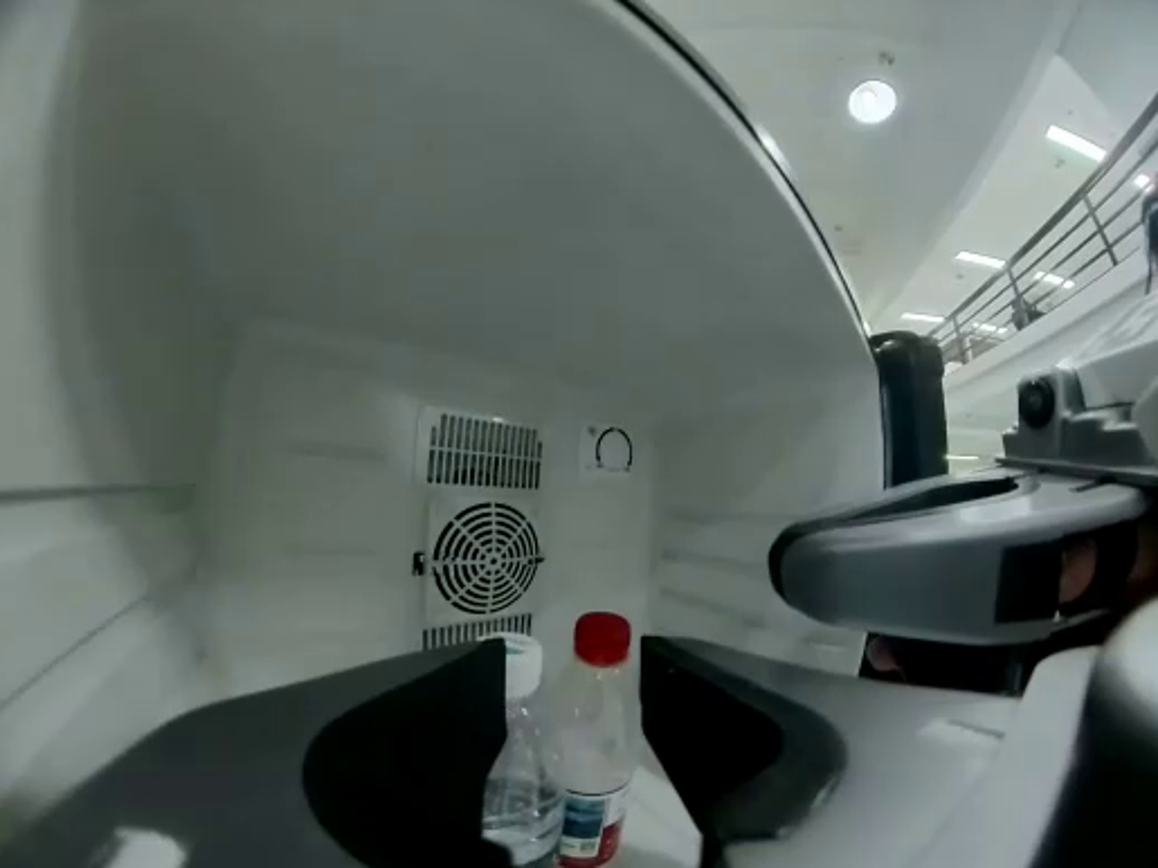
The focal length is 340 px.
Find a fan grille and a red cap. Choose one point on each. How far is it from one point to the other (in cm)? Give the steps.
Fan grille: pixel (484, 554), depth ≈ 23.0 cm
Red cap: pixel (603, 637), depth ≈ 17.6 cm
Gap across the image ≈ 8.6 cm
Depth gap = 23.0 - 17.6 = 5.4 cm
Straight-line distance = √(gap across the image² + depth gap²) = √(8.6² + 5.4²) = 10.2 cm
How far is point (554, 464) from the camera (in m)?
0.274
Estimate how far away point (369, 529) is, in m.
0.192
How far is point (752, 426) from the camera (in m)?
0.263
